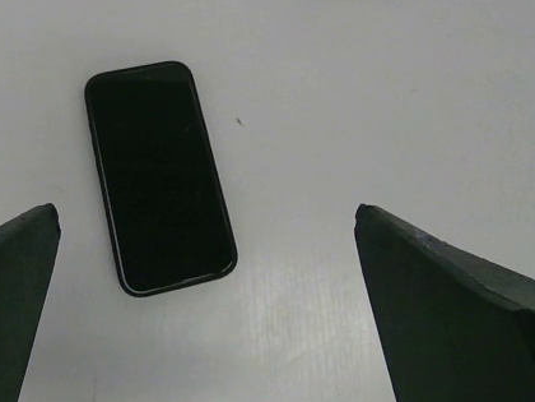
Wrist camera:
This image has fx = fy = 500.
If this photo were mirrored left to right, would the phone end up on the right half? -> yes
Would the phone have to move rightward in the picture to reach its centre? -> yes
